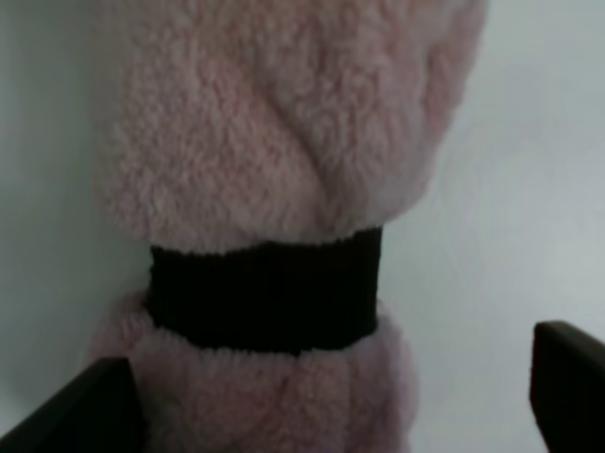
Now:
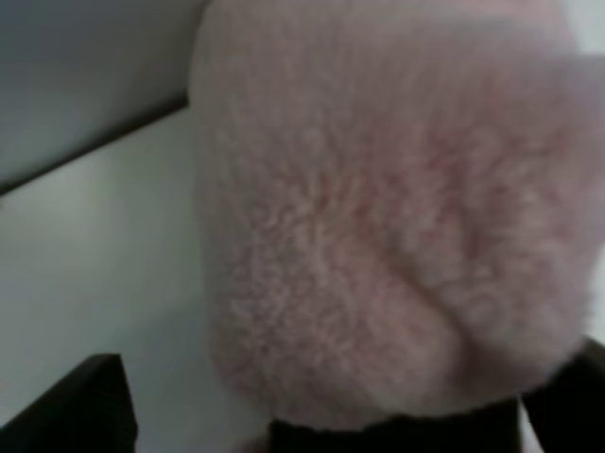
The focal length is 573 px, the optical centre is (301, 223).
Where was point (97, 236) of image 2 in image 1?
out of view
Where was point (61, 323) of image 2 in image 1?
out of view
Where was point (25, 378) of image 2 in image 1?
out of view
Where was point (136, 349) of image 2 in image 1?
[18, 196]
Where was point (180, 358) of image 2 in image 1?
[62, 208]
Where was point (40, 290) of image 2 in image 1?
out of view
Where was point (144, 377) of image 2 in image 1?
[24, 224]
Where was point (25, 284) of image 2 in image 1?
out of view
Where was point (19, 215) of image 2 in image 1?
out of view
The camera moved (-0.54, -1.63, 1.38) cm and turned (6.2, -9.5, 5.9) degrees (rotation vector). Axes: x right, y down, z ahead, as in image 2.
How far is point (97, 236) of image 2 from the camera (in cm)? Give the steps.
Match in image 1: out of view, so can't triangulate
Estimated depth ≈ 15.1 cm
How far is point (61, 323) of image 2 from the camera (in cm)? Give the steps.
Match in image 1: out of view, so can't triangulate
Estimated depth ≈ 15.1 cm
